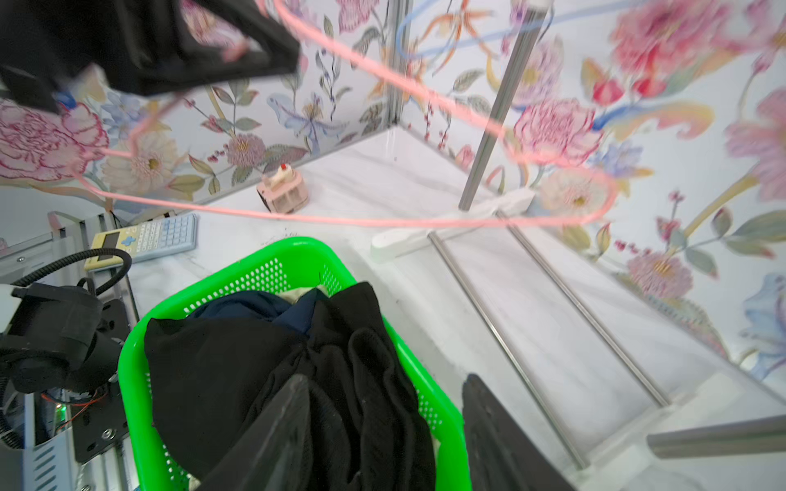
so is the green basket near [238, 272] left of the tool tip or what
True or false?

True

Distance from the jaw tips to the green basket near [238, 272] along the approach axis? Give it in metres. Digits only.

0.256

